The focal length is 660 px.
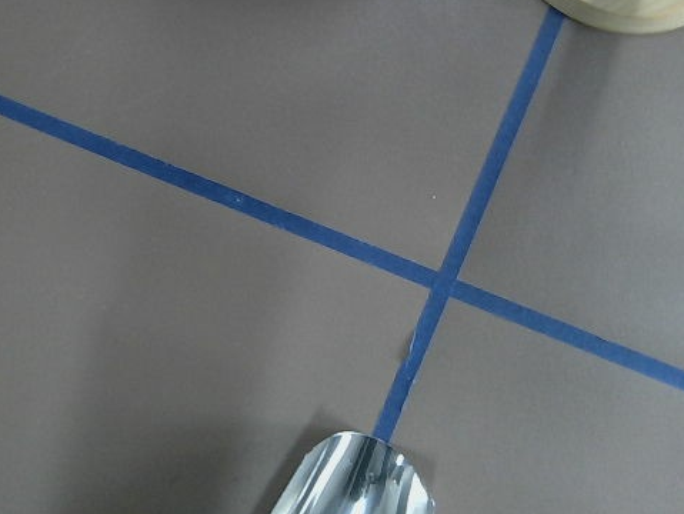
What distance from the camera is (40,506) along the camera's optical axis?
0.348 m

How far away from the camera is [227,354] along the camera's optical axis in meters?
0.350

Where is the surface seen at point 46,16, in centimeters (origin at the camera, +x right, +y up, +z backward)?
(-15.8, 12.9, -34.2)

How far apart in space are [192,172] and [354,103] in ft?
0.309

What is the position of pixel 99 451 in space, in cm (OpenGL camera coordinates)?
(-12.9, -10.3, -34.9)

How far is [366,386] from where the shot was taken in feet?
1.160

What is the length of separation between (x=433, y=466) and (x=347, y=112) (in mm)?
193

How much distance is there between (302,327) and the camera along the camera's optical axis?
352 millimetres

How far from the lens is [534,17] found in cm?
35.3

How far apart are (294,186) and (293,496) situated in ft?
0.517

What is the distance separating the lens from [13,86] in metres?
0.342

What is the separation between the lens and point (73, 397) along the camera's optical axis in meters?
0.347

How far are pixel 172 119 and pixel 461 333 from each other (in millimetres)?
192

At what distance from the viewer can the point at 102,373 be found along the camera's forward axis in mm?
348

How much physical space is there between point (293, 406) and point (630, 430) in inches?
7.03

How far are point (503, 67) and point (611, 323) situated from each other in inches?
5.81

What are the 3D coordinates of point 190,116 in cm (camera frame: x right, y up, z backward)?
(-8.1, 7.5, -34.6)

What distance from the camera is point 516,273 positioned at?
0.355 m
